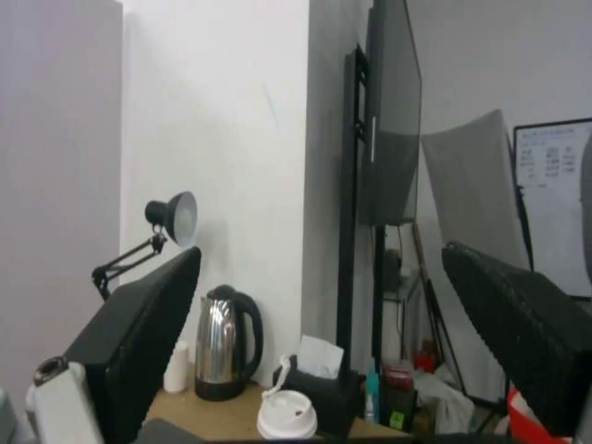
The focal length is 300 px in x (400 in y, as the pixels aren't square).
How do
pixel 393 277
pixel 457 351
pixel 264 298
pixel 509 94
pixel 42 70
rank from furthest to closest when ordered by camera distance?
pixel 457 351 → pixel 509 94 → pixel 393 277 → pixel 42 70 → pixel 264 298

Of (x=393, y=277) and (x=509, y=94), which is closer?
(x=393, y=277)

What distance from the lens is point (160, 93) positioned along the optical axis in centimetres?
115.6

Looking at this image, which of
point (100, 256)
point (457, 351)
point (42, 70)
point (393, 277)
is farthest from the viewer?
point (457, 351)

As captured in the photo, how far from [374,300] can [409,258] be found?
1.44 m

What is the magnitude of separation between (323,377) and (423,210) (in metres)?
2.24

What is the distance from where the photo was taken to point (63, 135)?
3.659 ft

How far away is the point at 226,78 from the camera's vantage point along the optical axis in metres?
1.01

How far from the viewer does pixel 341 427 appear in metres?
0.72

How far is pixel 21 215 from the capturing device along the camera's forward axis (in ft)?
3.43

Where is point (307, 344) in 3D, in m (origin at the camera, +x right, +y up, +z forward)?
(0.028, -0.256, 0.833)

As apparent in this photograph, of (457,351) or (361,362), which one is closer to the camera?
(361,362)

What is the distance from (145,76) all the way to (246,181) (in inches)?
23.64

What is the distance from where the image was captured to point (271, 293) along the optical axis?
94.1 cm

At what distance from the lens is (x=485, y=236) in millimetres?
1548

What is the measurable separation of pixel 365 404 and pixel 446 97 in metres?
2.37

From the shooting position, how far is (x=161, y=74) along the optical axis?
1.15 metres

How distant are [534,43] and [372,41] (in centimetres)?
240.2

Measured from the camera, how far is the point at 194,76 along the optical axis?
1.07 metres

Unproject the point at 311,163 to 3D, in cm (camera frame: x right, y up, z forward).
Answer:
(4.4, 13.5, 91.6)

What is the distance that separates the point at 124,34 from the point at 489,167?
1.68 metres

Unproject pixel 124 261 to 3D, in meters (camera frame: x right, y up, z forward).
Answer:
(-0.719, -0.124, 1.232)

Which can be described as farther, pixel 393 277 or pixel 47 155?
pixel 393 277
